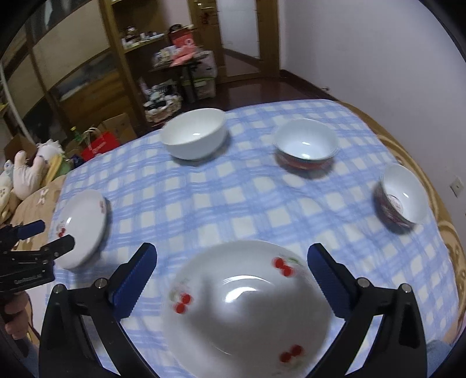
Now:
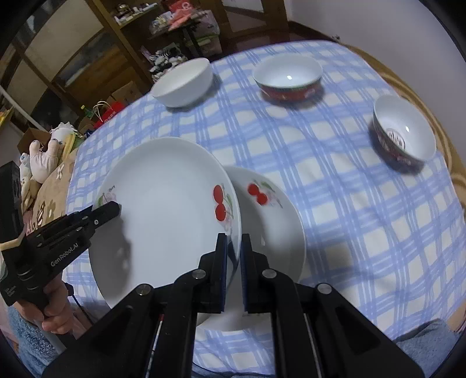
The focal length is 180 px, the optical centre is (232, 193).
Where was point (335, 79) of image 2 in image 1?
[341, 145]
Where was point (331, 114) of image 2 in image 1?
[342, 184]
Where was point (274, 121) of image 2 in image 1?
[292, 190]
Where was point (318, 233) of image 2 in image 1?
hidden
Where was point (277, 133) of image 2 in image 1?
[297, 204]
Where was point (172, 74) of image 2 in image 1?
[181, 120]
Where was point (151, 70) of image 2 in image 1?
[144, 104]
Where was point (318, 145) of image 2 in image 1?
[333, 217]
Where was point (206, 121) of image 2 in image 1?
[220, 183]
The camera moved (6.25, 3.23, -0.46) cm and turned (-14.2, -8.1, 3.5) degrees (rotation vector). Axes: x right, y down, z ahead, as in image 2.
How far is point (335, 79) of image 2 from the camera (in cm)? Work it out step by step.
Match in image 1: (341, 145)
Lens distortion: too large to triangulate
Estimated depth ~ 24.2 cm
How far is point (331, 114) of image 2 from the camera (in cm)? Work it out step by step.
Match in image 1: (342, 184)
Lens distortion: too large to triangulate
Estimated depth ~ 22.2 cm
